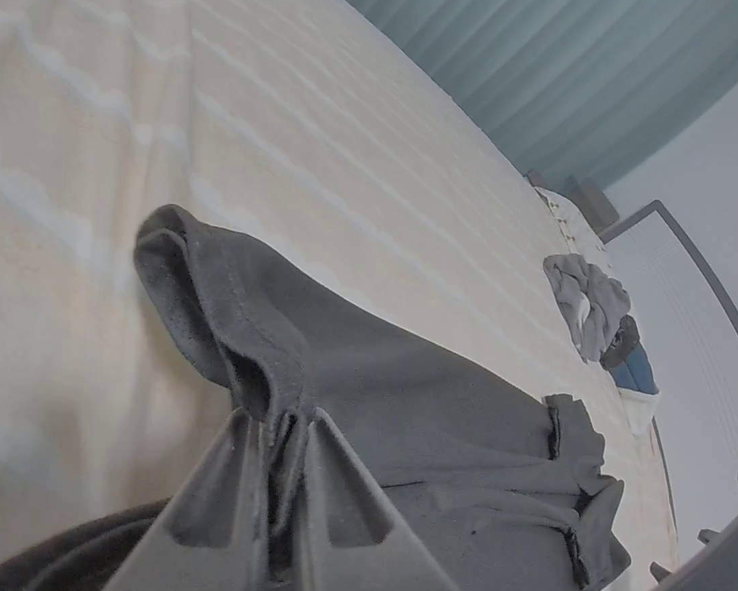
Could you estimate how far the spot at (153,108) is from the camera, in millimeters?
156mm
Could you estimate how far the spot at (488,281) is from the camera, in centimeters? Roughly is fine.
42cm
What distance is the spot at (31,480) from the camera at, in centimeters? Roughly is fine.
7cm
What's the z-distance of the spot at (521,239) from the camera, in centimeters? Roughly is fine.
69cm
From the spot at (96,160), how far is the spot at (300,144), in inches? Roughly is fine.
7in
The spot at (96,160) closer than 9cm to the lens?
no
